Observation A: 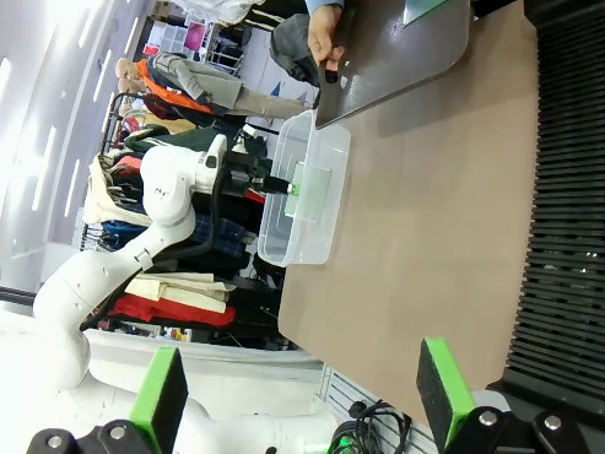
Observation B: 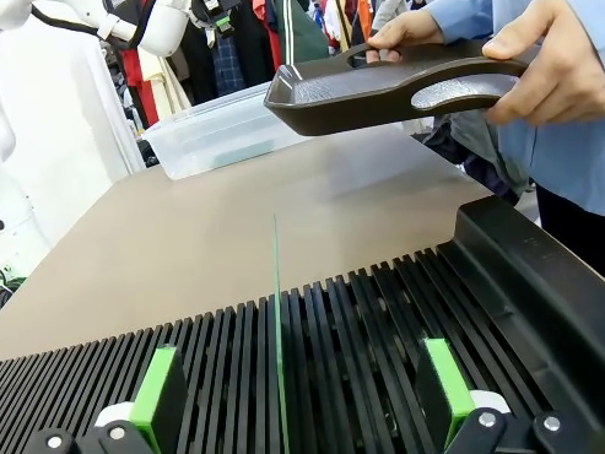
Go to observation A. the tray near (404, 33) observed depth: 23.1 in
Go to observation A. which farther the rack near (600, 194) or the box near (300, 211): the box
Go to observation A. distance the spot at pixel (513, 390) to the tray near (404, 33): 19.3 in
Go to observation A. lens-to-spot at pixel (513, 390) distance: 15.4 in
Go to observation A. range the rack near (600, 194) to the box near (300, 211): 22.4 in
